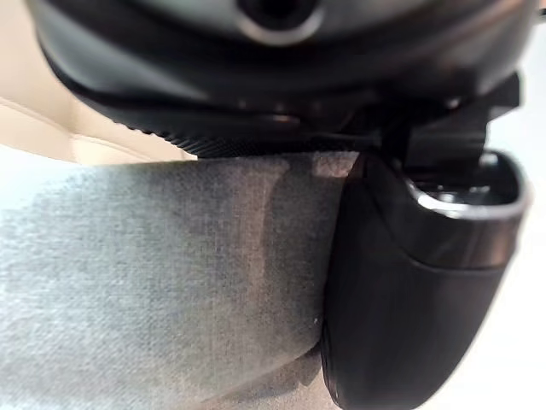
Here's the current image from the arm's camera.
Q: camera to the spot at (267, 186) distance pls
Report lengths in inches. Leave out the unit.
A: 2.6
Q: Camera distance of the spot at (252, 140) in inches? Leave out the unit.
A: 2.4
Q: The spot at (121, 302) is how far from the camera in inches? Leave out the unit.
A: 2.4
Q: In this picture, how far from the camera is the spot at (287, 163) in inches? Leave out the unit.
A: 2.6
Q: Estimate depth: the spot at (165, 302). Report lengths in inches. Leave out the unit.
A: 2.5
